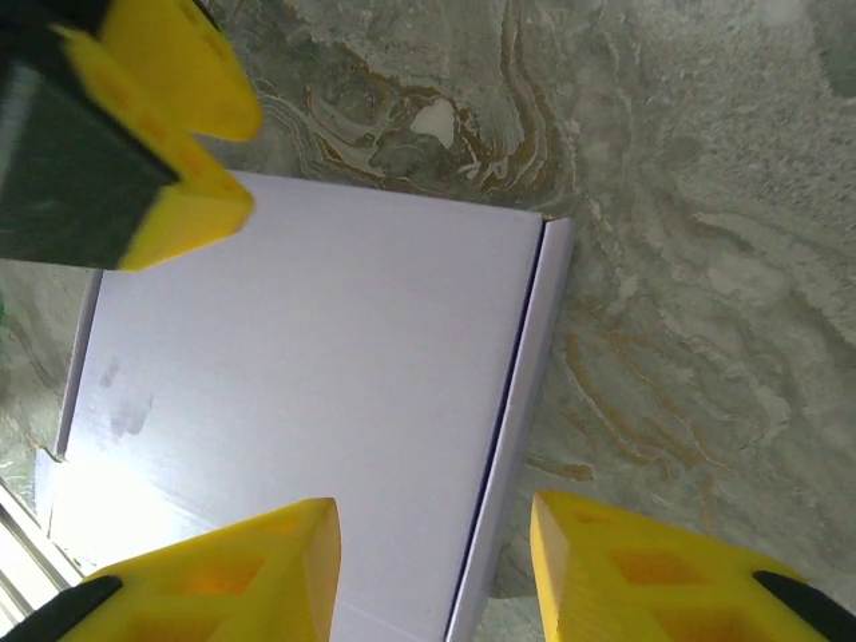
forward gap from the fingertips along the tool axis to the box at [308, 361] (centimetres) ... 9.7
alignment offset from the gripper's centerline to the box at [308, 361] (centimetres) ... 4.5 left and 2.3 down
